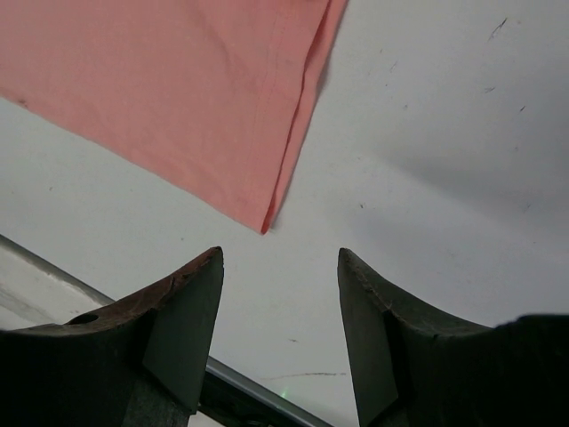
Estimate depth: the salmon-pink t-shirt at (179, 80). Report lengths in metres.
Roughly 0.237 metres
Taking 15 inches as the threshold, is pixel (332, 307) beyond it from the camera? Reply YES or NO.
NO
